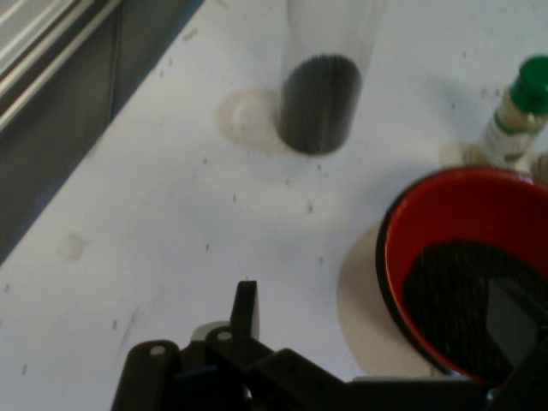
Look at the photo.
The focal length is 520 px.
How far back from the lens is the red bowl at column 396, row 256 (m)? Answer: About 0.347 m from the camera.
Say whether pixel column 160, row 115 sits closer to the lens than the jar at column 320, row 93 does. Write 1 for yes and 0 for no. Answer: 0
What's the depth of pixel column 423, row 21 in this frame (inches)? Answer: The depth is 20.6 in.
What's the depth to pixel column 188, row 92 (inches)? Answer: 18.3 in or so.
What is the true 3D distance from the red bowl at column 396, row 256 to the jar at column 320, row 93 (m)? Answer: Straight line: 0.127 m.
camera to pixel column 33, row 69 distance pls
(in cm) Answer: Depth: 52.1 cm.
